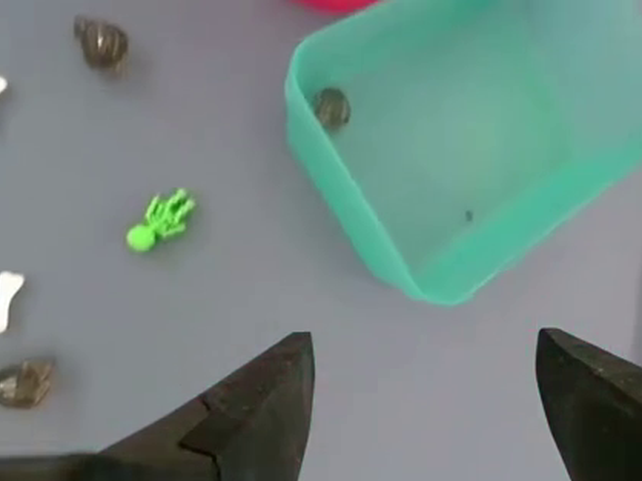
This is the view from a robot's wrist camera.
1. What is the forward (approach-axis) distance from the jaw tips to the teal bin at (x=484, y=139) in centimeters?
21.3
2. From the gripper's perspective, how far above or below its aim is the teal bin at (x=484, y=139) in centimeters?
up 2.8
3. So is the teal bin at (x=484, y=139) left of the fingers, or right of them?
right
